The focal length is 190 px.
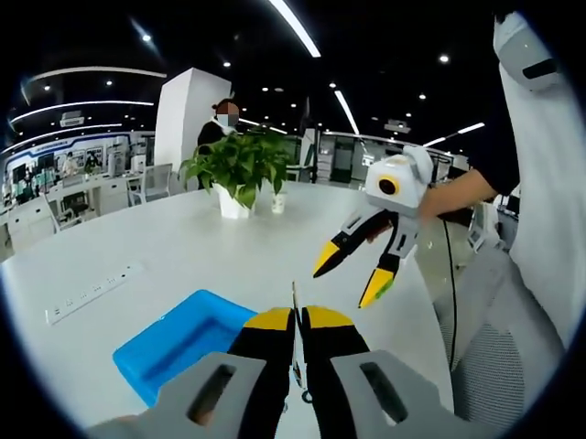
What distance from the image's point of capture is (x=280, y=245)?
1.643ft

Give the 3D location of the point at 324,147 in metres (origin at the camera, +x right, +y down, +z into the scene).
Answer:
(0.847, -2.208, 5.568)

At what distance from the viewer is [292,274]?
37.8 cm

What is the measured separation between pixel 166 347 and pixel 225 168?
50.7 cm

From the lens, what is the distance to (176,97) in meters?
2.269

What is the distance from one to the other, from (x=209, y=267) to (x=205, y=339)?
0.189 m

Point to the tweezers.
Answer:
[295, 300]

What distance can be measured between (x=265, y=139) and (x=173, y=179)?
101.24 inches

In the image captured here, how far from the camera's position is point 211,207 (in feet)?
2.592

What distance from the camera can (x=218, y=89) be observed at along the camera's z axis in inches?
106.68

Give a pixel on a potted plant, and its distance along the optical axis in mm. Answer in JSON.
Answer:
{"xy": [238, 170], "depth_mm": 558}

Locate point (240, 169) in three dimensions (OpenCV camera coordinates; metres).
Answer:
(-0.171, -0.153, 0.557)

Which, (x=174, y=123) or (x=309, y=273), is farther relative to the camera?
(x=174, y=123)

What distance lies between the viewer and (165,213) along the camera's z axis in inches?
25.99

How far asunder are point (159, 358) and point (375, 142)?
19.519ft

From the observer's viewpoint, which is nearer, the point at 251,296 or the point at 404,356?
the point at 404,356

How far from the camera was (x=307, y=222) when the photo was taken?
69.4 centimetres

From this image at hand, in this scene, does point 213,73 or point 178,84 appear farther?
point 213,73

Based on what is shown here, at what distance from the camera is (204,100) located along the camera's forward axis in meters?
2.539
